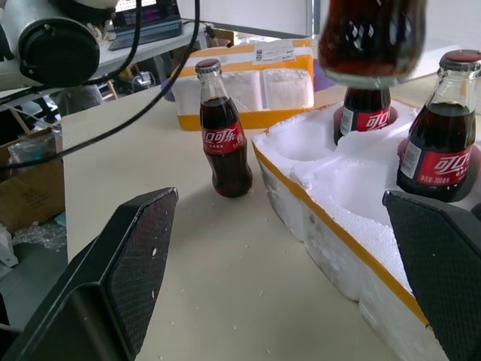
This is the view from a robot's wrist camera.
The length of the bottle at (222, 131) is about 17.3 centimeters.
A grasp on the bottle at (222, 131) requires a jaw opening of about 4.5 centimeters.
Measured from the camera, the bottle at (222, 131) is 33.4 centimeters away.
